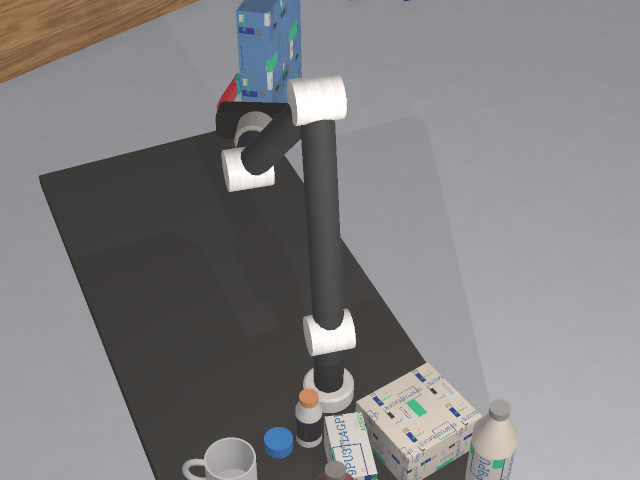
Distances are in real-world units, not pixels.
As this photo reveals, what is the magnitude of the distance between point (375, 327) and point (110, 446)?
91.2 centimetres

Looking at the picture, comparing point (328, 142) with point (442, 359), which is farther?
point (442, 359)

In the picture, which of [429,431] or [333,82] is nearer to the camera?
[333,82]

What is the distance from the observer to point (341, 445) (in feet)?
5.338

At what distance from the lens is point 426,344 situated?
2756 mm

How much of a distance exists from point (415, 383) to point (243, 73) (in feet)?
1.991

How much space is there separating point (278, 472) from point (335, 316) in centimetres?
26.7

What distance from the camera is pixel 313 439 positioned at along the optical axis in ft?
5.578

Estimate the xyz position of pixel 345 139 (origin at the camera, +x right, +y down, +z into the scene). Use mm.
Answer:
(82, -325, 3413)

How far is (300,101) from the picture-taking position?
144.7 cm

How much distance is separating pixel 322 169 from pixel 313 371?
424 millimetres

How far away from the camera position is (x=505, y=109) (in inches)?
139.32

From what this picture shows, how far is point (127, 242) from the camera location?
207.7 centimetres

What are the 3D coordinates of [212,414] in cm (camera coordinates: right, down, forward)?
(-17.9, 29.1, 176.3)

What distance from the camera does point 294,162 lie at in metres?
3.323

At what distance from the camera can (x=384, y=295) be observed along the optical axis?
9.477 ft

